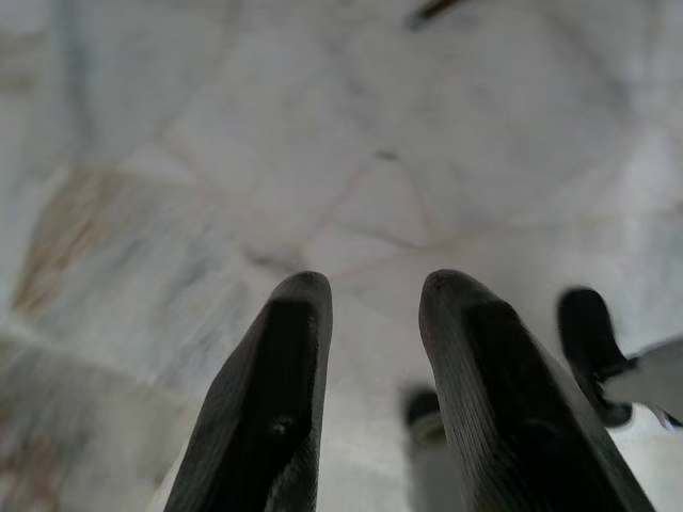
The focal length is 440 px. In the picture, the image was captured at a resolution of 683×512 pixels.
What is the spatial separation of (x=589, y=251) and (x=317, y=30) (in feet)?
1.983

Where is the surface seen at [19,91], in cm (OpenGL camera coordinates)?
(-63.0, 32.9, -84.1)

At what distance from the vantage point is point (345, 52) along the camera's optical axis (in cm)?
79.0

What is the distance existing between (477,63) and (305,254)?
452 millimetres

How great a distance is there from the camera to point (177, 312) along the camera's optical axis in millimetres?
703

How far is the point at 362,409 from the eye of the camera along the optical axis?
0.645 m

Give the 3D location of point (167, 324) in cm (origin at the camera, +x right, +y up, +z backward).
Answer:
(-28.5, -10.5, -70.0)

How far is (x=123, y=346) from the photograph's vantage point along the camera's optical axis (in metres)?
0.707

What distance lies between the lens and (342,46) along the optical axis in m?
0.793

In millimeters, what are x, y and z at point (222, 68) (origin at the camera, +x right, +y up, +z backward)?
(-226, 355, -803)

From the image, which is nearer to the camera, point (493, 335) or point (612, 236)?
point (493, 335)

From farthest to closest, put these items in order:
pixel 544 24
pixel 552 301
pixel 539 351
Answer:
pixel 544 24 → pixel 552 301 → pixel 539 351

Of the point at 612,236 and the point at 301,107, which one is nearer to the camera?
the point at 612,236

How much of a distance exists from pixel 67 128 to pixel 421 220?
688mm

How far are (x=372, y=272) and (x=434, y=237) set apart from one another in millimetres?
109

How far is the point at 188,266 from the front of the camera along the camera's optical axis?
0.721 m

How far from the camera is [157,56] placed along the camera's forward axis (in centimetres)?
81.7

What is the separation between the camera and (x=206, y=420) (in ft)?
0.193

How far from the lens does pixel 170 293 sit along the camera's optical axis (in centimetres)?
71.3

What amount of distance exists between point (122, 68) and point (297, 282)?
92.2 cm

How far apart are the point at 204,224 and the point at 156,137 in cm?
20.8

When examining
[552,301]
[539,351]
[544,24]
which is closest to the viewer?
[539,351]

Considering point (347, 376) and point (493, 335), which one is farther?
point (347, 376)
